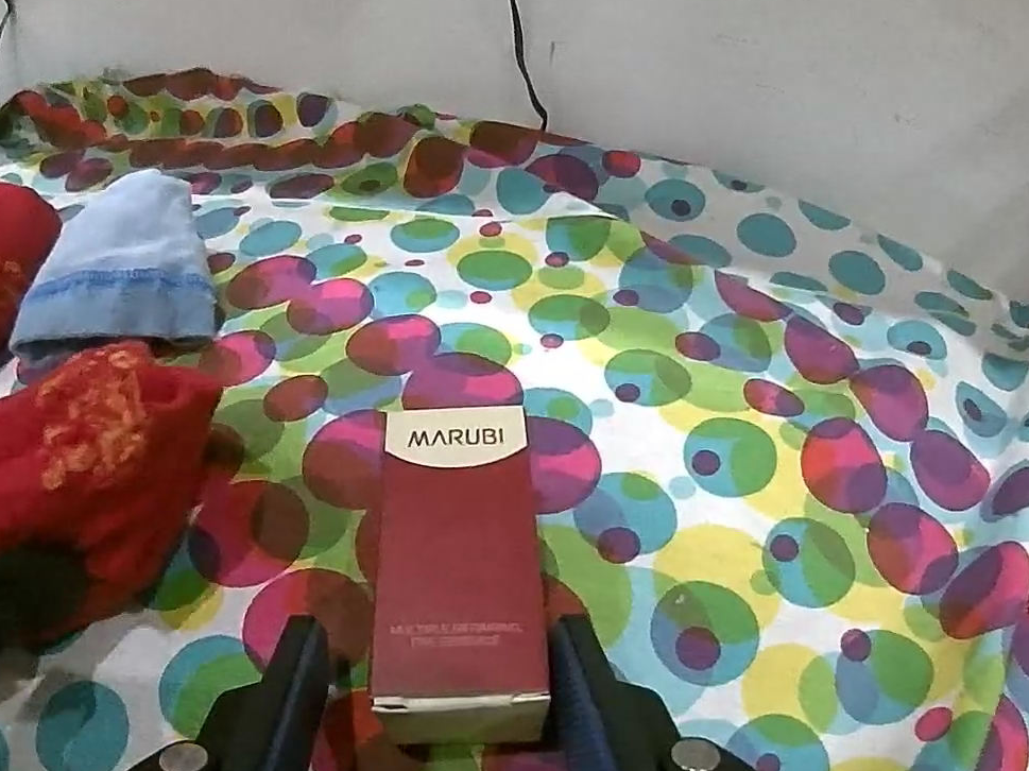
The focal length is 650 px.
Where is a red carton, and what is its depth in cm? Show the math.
Pixel: (458, 597)
Opposite edges: (377, 575), (539, 574)
Apparent size = √((539 − 377)² + (575 − 574)²) = 162 px
True size ≈ 2.7 cm
Depth = focal length × true size / apparent size = 650 × 2.7 / 162 = 10.8 cm
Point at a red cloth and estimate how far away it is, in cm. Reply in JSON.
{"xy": [86, 462], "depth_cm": 10.9}
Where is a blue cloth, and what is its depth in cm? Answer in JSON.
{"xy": [127, 266], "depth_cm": 17.9}
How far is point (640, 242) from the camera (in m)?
0.198
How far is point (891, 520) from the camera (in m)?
0.137
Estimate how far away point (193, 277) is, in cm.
18.9
